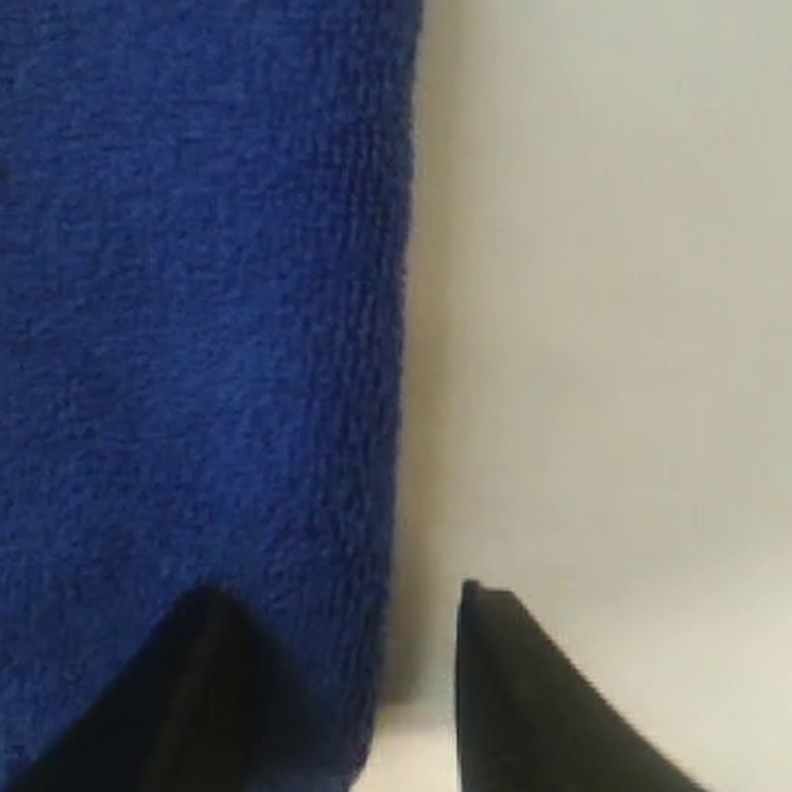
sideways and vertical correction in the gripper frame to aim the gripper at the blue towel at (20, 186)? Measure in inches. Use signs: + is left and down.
(1.5, -1.9)
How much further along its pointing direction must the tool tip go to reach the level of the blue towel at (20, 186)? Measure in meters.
0.024
